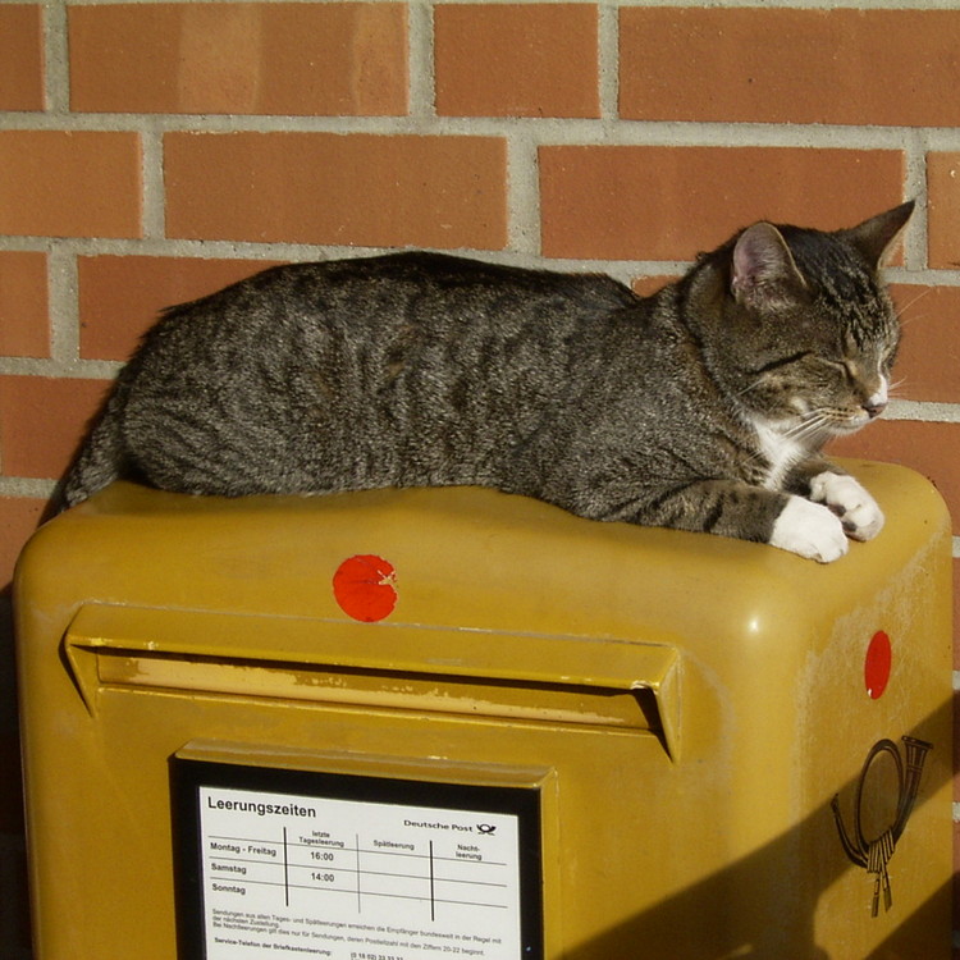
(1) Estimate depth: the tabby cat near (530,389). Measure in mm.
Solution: It's 1354 millimeters away.
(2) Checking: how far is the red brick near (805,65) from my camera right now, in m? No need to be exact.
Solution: About 1.35 meters from the camera.
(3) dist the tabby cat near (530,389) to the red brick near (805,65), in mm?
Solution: roughly 263 millimeters
